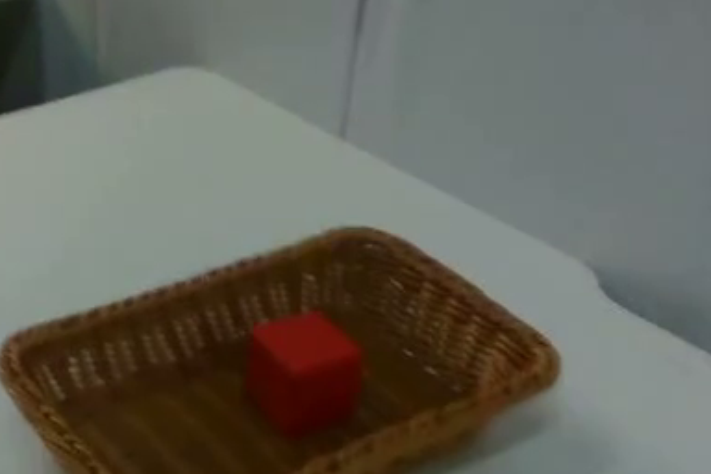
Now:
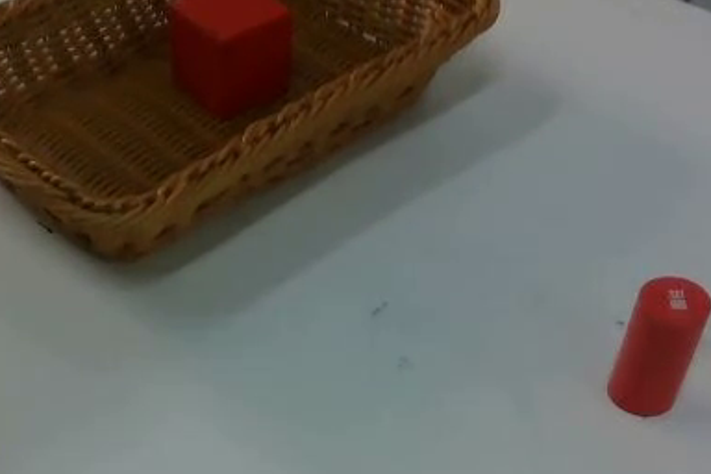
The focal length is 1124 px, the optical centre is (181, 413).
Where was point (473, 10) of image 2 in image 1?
[534, 369]
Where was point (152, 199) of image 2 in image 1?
out of view
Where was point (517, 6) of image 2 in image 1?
[575, 352]
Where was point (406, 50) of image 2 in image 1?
[467, 404]
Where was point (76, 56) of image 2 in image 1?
[155, 359]
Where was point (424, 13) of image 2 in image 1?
[486, 360]
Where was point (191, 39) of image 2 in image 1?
[264, 363]
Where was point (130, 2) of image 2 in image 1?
[211, 315]
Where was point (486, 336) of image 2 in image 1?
out of view
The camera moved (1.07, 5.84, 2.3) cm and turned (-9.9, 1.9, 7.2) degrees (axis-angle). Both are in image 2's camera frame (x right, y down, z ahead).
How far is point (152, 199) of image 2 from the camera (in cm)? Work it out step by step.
Match in image 1: out of view, so can't triangulate
Depth ≈ 53.0 cm
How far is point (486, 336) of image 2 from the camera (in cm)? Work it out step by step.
Match in image 1: out of view, so can't triangulate
Depth ≈ 54.3 cm
